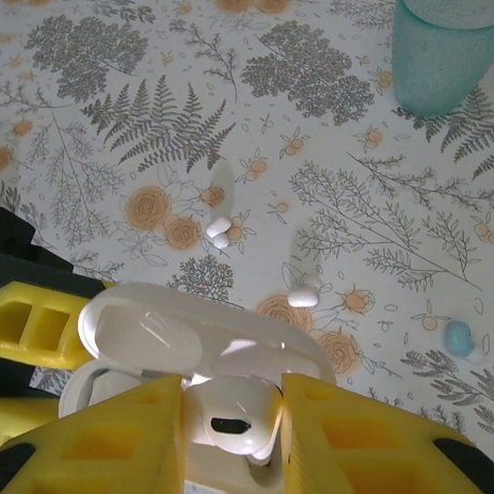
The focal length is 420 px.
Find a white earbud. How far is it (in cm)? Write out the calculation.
Location: (232, 411)
Edge pixels: (221, 447), (241, 375)
Size in pixels = sqrt((241 - 221)^2 + (447 - 375)^2) = 75 px
True size ≈ 1.4 cm
Distance from the camera = focal length * true size / size in pixels = 420 * 1.4 / 75 = 7.8 cm
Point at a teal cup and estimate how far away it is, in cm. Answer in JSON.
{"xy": [443, 32], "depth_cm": 23.9}
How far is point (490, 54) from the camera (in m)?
0.259
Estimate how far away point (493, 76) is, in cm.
32.9
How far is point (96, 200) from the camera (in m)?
0.368
